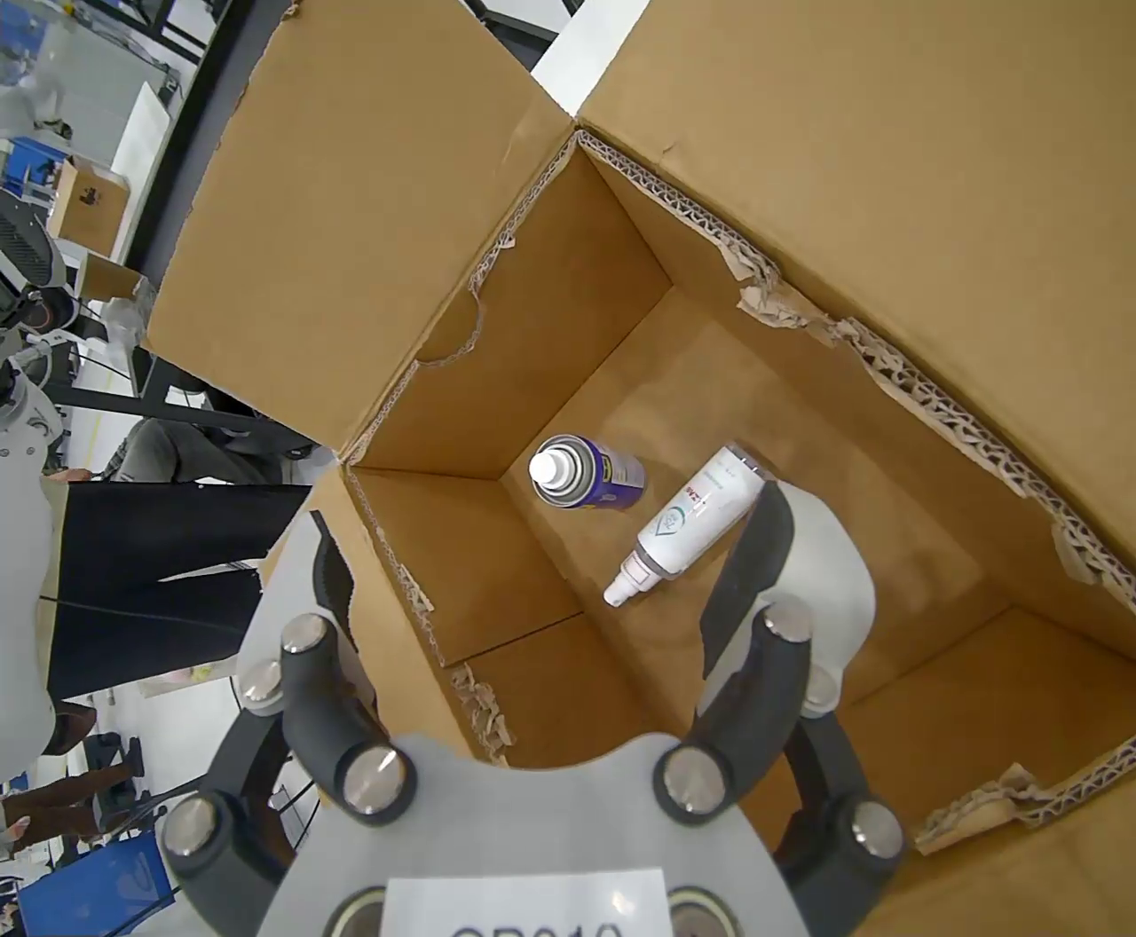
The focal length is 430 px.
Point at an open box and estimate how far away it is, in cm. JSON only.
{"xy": [549, 291], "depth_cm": 26.7}
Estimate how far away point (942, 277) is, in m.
0.117
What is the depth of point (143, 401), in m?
0.544
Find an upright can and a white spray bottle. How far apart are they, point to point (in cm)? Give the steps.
Upright can: pixel (586, 475), depth ≈ 25.9 cm
White spray bottle: pixel (686, 518), depth ≈ 27.0 cm
Difference across the image ≈ 6.9 cm
Depth difference = 27.0 - 25.9 = 1.1 cm
Distance = √(difference across the image² + depth difference²) = √(6.9² + 1.1²) = 7.0 cm
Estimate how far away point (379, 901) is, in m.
0.047
